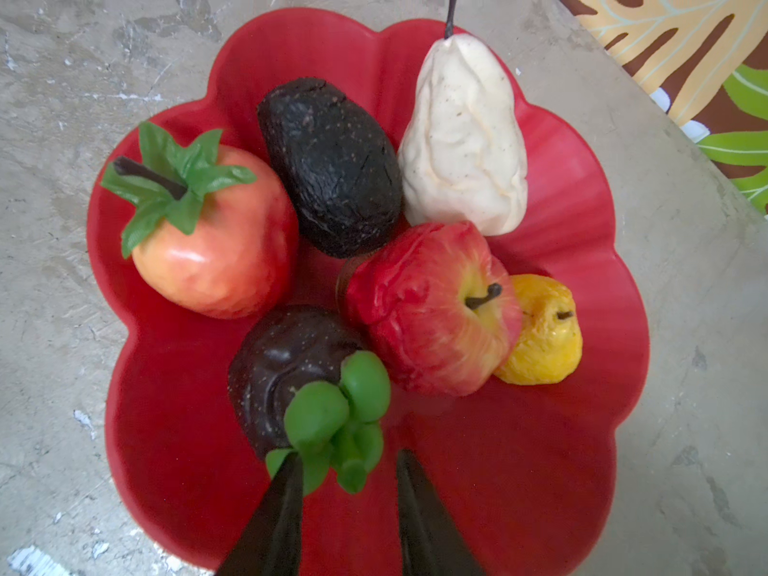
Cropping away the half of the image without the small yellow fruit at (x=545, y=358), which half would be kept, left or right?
right
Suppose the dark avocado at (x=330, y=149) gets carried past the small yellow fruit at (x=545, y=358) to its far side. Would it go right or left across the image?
right
